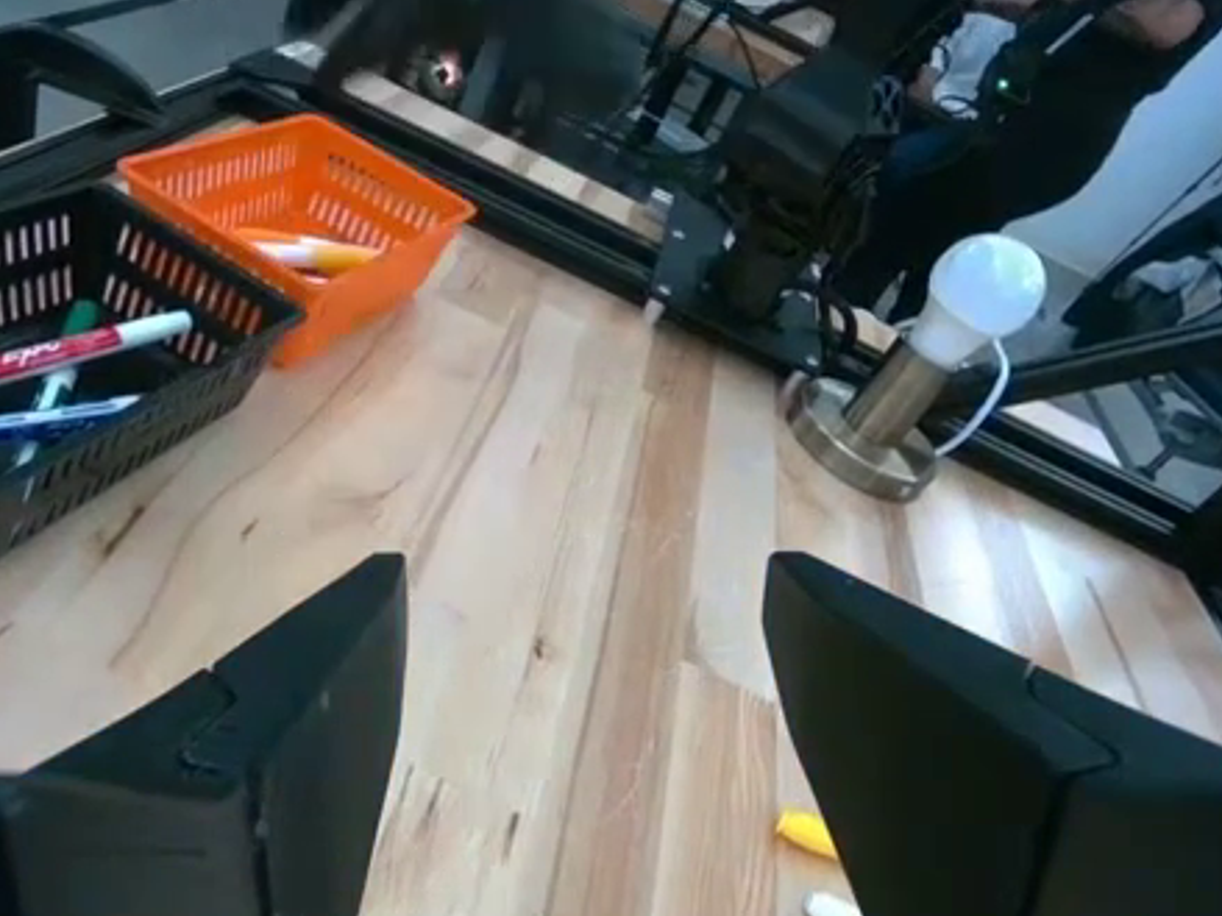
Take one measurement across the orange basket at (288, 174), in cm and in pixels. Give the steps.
Physical span: about 12.0 cm
Opposite edges: (241, 129), (393, 307)
Span in pixels = sqrt((393 - 241)^2 + (307 - 129)^2) = 234 px
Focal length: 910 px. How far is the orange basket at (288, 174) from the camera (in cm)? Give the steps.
Distance from the camera = focal length * physical span / span in pixels = 910 * 12.0 / 234 = 46.7 cm
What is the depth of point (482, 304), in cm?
53.5
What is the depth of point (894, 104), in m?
0.516
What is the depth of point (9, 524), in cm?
27.7
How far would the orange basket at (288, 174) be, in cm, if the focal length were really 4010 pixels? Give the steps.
Distance from the camera = focal length * physical span / span in pixels = 4010 * 12.0 / 234 = 205.6 cm
